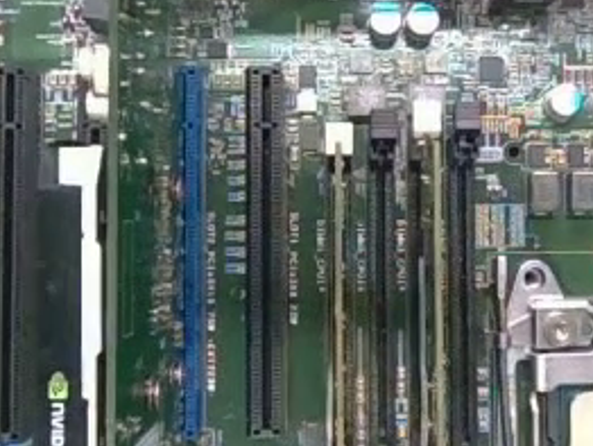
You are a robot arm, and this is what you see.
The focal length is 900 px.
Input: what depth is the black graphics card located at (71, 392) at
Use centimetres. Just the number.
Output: 16.1
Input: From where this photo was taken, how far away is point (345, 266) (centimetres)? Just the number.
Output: 22.6
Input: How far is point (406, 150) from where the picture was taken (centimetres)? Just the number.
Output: 22.3
